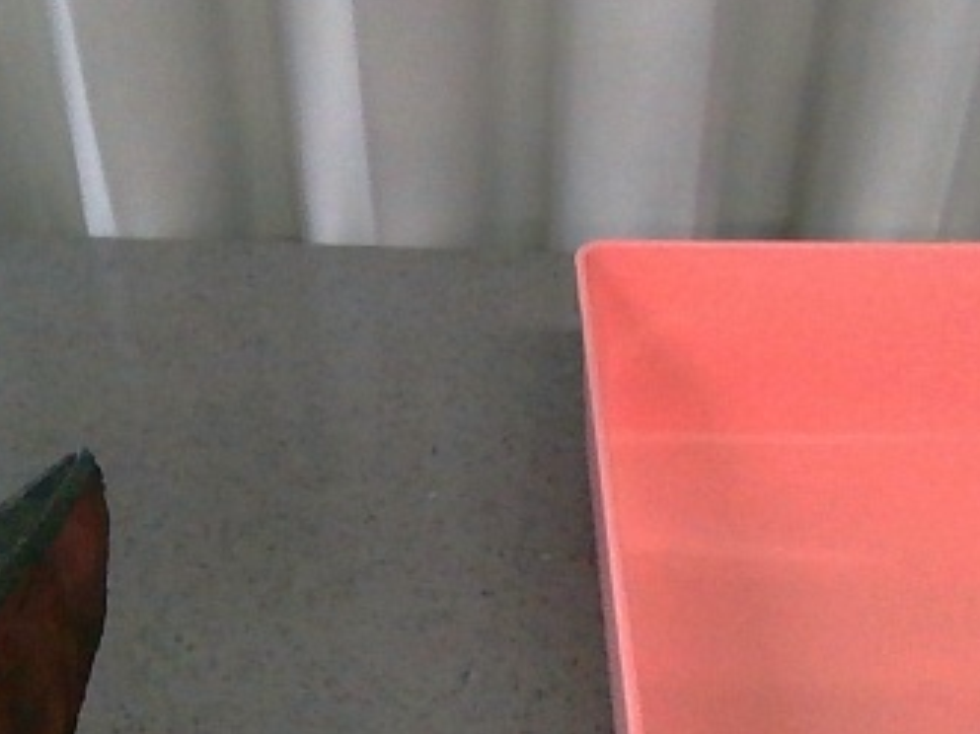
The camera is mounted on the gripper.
the open bin at column 895, row 631 left/right of gripper = right
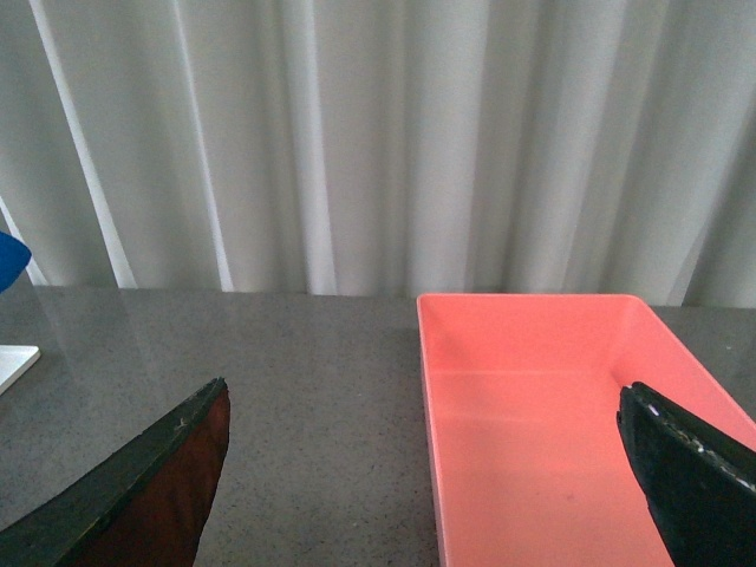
the bin at column 556, row 415 left/right of gripper = right
